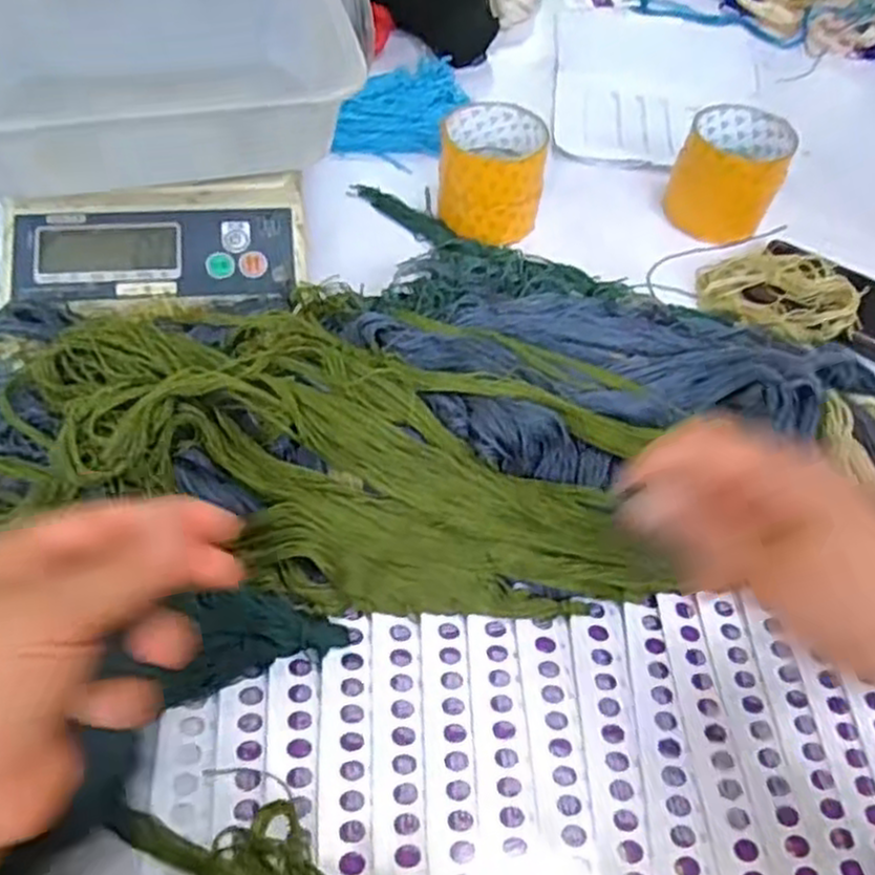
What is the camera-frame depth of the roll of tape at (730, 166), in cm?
64.7
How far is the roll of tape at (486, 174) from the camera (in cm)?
63.1
